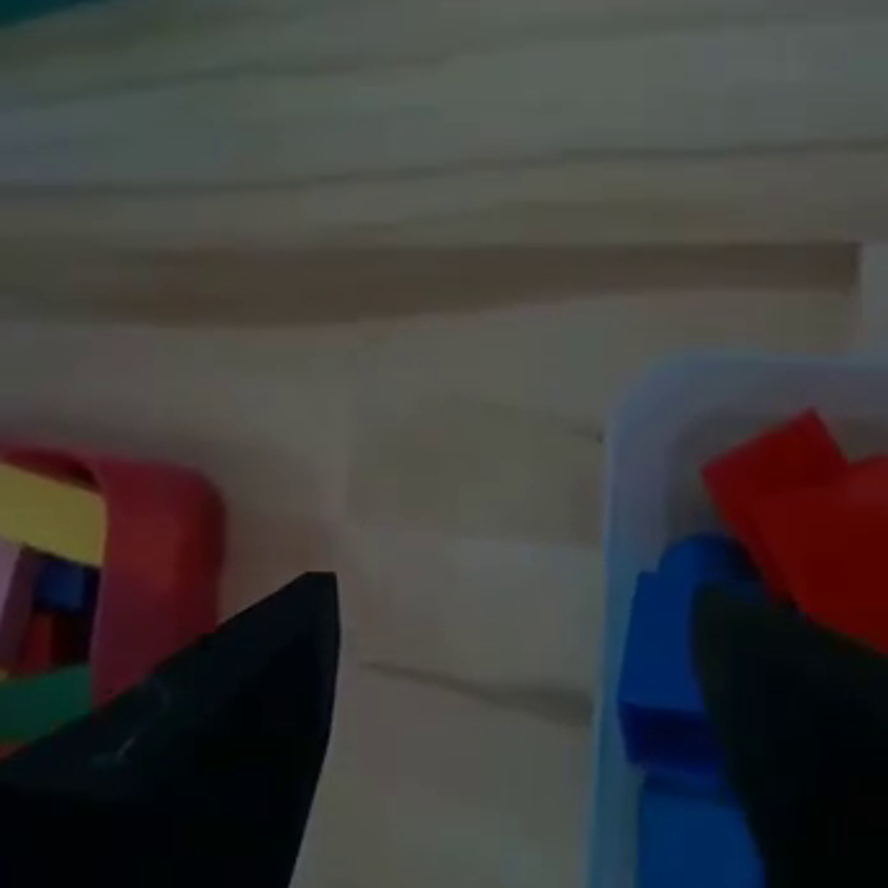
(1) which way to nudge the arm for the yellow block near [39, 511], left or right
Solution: left
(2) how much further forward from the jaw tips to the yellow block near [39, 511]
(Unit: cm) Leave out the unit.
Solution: 15.4
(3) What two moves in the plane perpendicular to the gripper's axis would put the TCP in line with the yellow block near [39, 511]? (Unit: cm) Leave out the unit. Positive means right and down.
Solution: (-14.6, 5.5)
